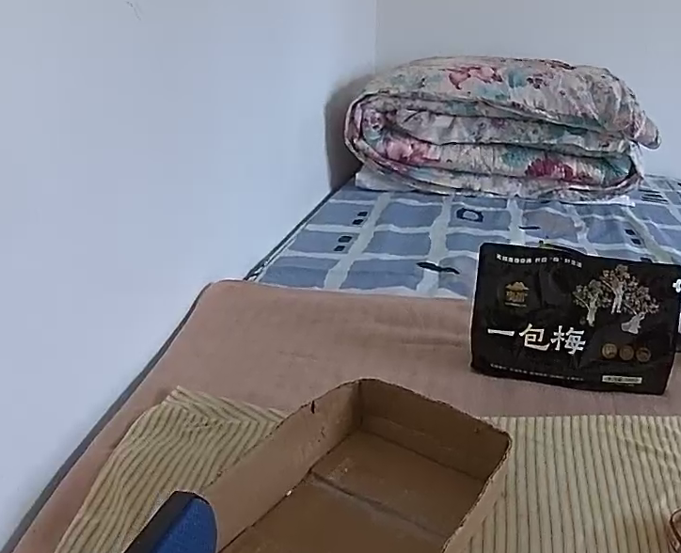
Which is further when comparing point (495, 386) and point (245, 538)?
point (495, 386)

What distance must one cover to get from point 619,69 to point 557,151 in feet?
1.830

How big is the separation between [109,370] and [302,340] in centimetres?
24.5

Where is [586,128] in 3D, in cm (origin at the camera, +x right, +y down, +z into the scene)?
(55.2, -35.5, 122.7)

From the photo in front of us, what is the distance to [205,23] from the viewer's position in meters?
0.760

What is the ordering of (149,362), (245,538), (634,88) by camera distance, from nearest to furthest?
(245,538) < (149,362) < (634,88)

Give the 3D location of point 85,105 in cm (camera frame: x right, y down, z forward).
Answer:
(-27.3, -18.0, 55.1)

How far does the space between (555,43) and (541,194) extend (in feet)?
2.002

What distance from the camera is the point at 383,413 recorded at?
538 mm

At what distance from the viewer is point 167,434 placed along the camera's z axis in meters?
0.564

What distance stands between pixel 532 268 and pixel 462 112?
2.549ft

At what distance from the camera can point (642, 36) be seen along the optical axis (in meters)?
1.510

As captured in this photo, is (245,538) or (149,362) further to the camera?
(149,362)

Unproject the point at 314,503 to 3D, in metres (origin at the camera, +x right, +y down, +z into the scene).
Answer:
(-0.027, 0.191, 0.469)

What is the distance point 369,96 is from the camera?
1302mm

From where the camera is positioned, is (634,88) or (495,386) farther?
(634,88)

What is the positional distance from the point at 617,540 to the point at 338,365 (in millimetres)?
375

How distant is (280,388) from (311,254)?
451 millimetres

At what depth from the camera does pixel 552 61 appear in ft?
4.903

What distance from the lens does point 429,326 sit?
0.754 m

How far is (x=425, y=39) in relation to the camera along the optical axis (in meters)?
1.700

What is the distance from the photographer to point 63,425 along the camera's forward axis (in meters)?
0.549

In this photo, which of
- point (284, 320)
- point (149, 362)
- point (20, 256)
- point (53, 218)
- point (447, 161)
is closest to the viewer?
point (20, 256)
